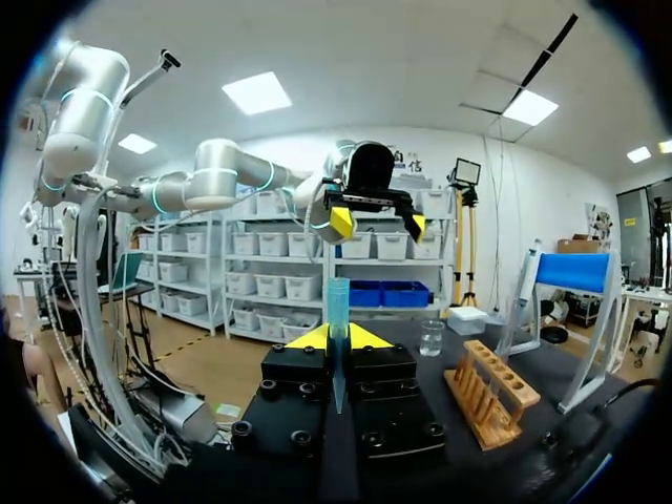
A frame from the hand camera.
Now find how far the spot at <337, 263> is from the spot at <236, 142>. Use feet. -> The straight-line distance between the spot at <236, 142> and the spot at <337, 263> is 8.2 feet.
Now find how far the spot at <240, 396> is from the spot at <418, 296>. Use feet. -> The straight-line distance between the spot at <418, 296> and the spot at <240, 396> is 5.4 feet.
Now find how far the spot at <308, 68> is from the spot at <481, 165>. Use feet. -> The straight-line distance between the spot at <481, 165> and the spot at <308, 68> is 7.8 feet.
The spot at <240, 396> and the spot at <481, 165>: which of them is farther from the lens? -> Measured from the camera, the farther of the spot at <240, 396> and the spot at <481, 165> is the spot at <481, 165>.
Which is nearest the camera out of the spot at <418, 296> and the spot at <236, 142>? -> In the depth comparison of the spot at <418, 296> and the spot at <236, 142>, the closer one is the spot at <418, 296>.
